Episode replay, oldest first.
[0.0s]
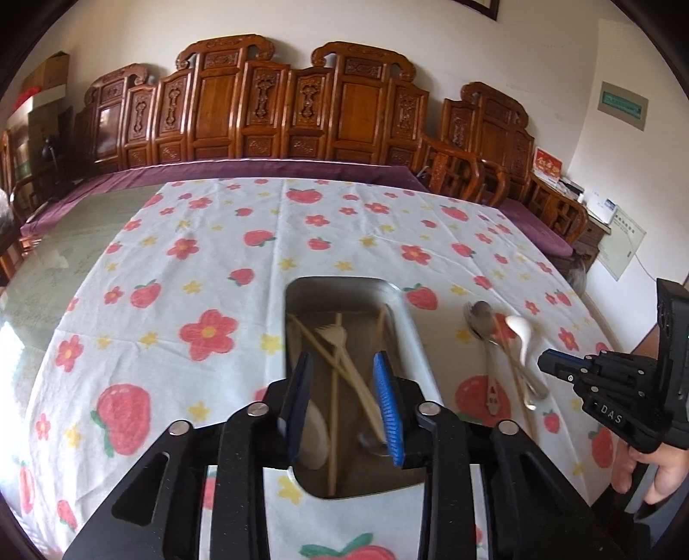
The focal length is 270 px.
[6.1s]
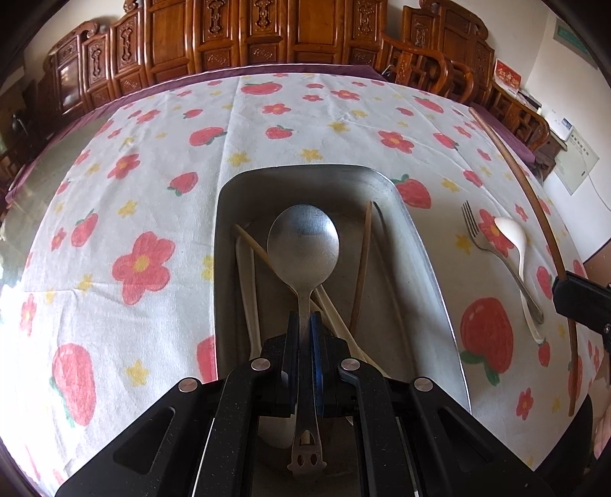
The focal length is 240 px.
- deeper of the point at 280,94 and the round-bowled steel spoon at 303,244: point at 280,94
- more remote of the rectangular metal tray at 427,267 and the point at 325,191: point at 325,191
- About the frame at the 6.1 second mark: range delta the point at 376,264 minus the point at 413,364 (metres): 0.040
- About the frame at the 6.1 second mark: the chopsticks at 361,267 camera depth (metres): 0.175
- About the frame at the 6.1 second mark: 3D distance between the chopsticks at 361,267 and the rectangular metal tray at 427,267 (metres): 0.058
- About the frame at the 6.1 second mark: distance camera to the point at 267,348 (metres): 0.092
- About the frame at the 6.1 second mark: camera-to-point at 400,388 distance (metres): 0.071
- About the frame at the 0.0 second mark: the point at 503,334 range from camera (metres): 0.330
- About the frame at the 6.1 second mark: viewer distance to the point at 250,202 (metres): 0.166
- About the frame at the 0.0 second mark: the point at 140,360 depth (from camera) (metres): 0.219
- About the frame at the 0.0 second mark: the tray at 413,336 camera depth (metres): 0.241
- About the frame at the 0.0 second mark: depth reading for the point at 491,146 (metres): 1.192
